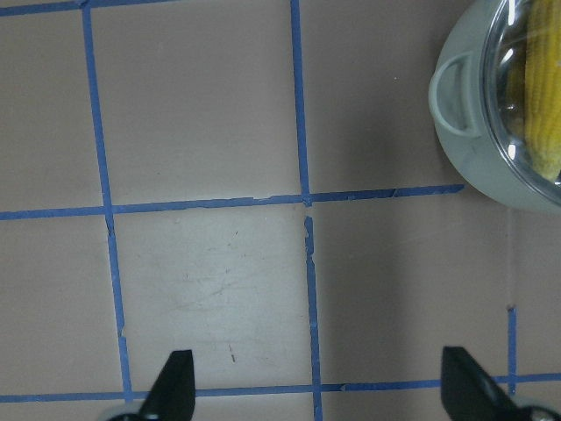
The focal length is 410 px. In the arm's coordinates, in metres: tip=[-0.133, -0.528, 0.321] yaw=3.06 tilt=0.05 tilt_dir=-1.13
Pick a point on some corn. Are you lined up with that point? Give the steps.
Corn: pixel (542, 118)
Where the gripper would land: (302, 241)
Error right in the picture ≈ 0.225 m
Error up in the picture ≈ 0.126 m
Picture right, in the arm's axes = (cos(yaw), sin(yaw)) = (cos(3.06), sin(3.06)) = (-0.997, 0.082)
Picture up, in the arm's axes = (-sin(yaw), cos(yaw)) = (-0.082, -0.997)
Move = error right × picture right + error up × picture up = 0.225 × (-0.997, 0.082) + 0.126 × (-0.082, -0.997) = (-0.235, -0.107) m
Target = tip + move = (-0.133, -0.528) + (-0.235, -0.107) = (-0.368, -0.635) m
Distance to move = √((-0.235)² + (-0.107)²) = 0.258 m
Lined up (within 0.02 m)? 0.258 ≥ 0.02, so no
